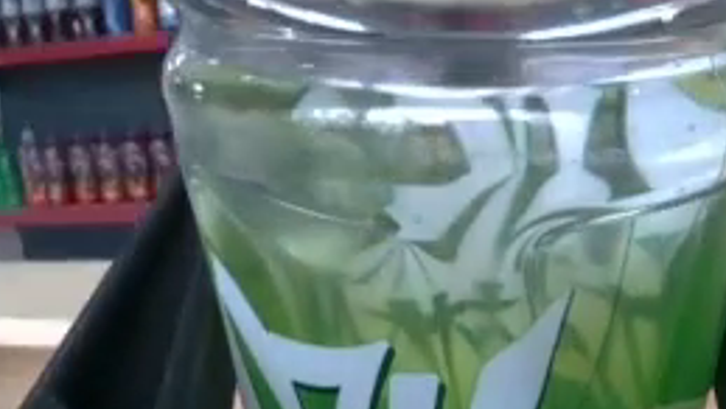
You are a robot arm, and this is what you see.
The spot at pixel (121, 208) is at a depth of 2.21 m.
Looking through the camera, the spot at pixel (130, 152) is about 2.20 m away.
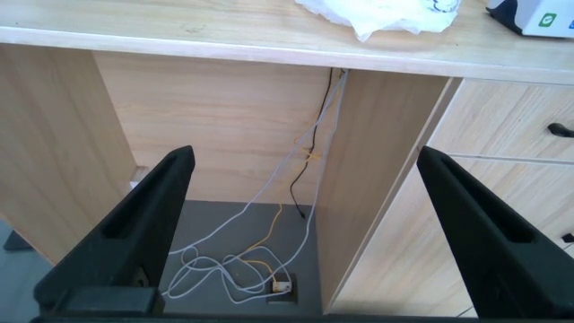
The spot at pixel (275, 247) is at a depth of 1.25 m.
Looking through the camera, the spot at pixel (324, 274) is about 1.12 m away.
